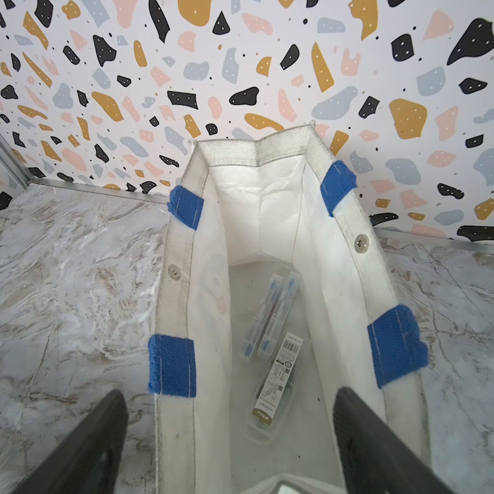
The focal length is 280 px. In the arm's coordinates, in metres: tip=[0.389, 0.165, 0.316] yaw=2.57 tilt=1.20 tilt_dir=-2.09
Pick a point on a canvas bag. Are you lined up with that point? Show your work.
Canvas bag: pixel (262, 198)
Where the gripper would land if it went straight down: (262, 477)
Gap right in the image: about 0.023 m
Gap up in the image: about 0.250 m
Image right, in the arm's axes = (cos(yaw), sin(yaw)) = (cos(2.57), sin(2.57)) = (-0.841, 0.541)
Image up, in the arm's axes = (-sin(yaw), cos(yaw)) = (-0.541, -0.841)
Move = gap right * image right + gap up * image up = 0.023 * (-0.841, 0.541) + 0.250 * (-0.541, -0.841) = (-0.155, -0.198) m
Goal = tip + move = (0.389, 0.165) + (-0.155, -0.198) = (0.234, -0.033) m
Length of the move = sqrt((-0.155)^2 + (-0.198)^2) = 0.251 m
Lined up (within 0.02 m)? 0.251 >= 0.02, so no
